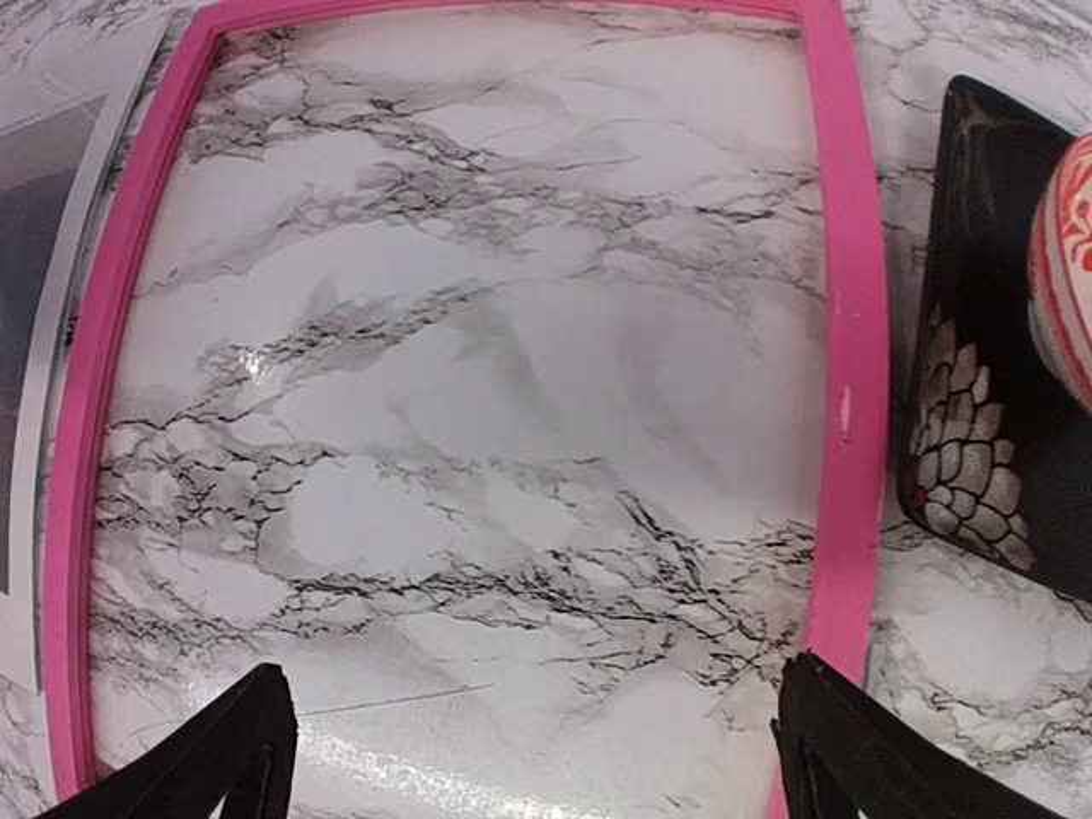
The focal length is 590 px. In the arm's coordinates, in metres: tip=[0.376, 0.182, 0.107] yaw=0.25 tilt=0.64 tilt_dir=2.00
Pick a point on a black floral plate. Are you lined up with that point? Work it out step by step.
Black floral plate: pixel (995, 464)
Spot straight below the gripper: (574, 611)
Offset right in the image ≈ 0.156 m
Offset up in the image ≈ 0.041 m
Image right, in the arm's axes = (cos(yaw), sin(yaw)) = (cos(0.25), sin(0.25)) = (0.969, 0.247)
Image up, in the arm's axes = (-sin(yaw), cos(yaw)) = (-0.247, 0.969)
Move = offset right × image right + offset up × image up = 0.156 × (0.969, 0.247) + 0.041 × (-0.247, 0.969) = (0.141, 0.078) m
New position = tip + move = (0.376, 0.182) + (0.141, 0.078) = (0.517, 0.260) m
Distance to move = √(0.141² + 0.078²) = 0.161 m
Lined up (within 0.02 m)? 0.161 ≥ 0.02, so no
